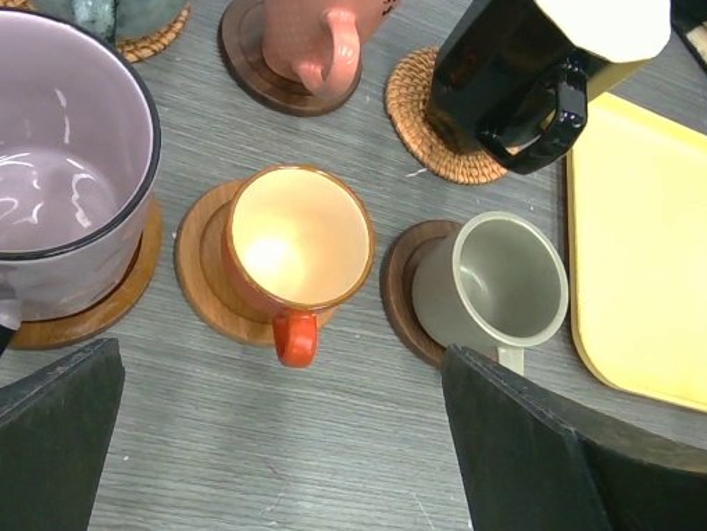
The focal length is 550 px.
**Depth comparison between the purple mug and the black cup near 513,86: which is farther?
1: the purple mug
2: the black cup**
2: the black cup

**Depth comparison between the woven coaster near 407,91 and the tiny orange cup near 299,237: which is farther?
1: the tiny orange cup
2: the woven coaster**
2: the woven coaster

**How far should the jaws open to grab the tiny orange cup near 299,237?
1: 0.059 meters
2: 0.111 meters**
1: 0.059 meters

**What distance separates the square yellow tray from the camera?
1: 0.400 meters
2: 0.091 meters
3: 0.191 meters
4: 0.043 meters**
1: 0.400 meters

